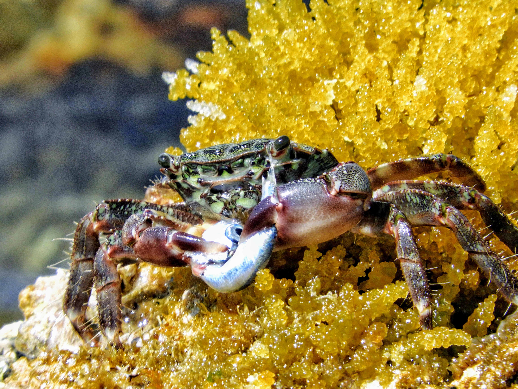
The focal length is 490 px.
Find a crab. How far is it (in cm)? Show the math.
Position in the image: (179, 223)
Opposite edges: (63, 302), (318, 148)
Size in pixels = √((318 − 63)² + (302 − 148)²) = 298 px
Actual size ≈ 5.8 cm
Distance = focal length × actual size / size in pixels = 490 × 5.8 / 298 = 9.5 cm
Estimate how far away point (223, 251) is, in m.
0.084
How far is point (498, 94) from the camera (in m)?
0.093
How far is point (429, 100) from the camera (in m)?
0.094
